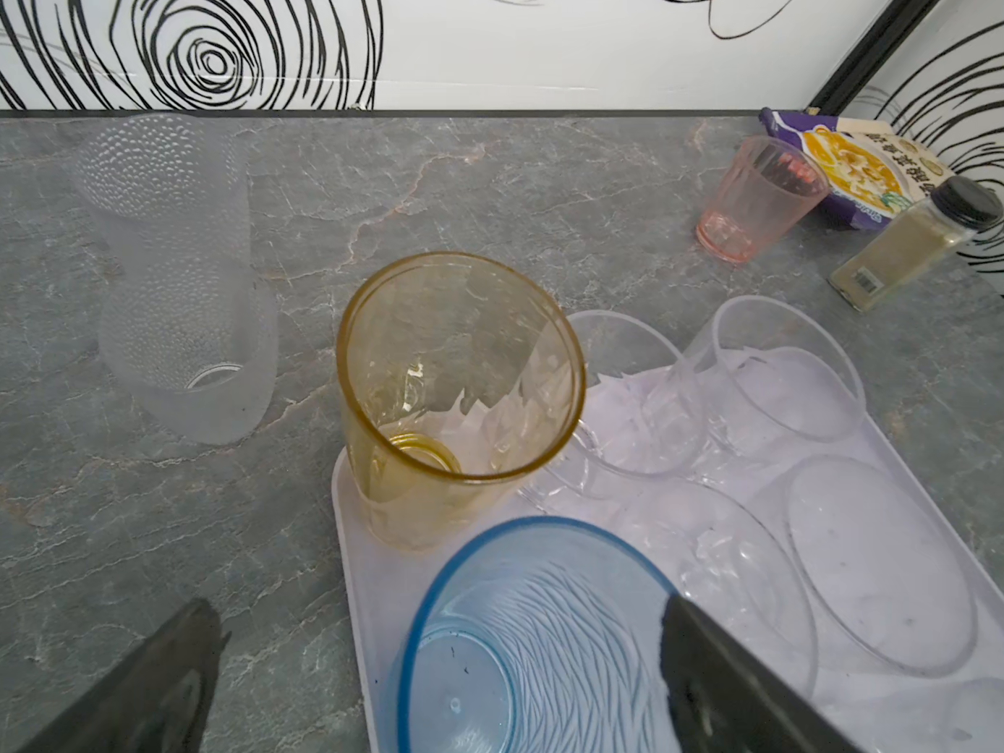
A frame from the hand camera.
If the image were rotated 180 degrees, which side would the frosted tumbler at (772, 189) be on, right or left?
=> Left
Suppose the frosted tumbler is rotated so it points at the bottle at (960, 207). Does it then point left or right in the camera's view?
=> Right
